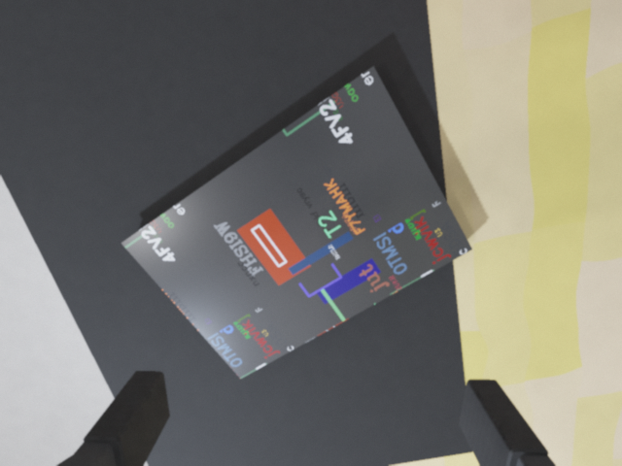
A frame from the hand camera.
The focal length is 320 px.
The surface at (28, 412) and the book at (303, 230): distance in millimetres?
1842 millimeters.
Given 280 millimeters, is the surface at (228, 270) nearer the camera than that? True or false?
True.
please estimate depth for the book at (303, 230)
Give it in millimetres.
188 millimeters.
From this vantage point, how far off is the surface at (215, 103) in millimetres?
179 millimeters.
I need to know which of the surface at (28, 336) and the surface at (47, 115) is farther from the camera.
The surface at (28, 336).
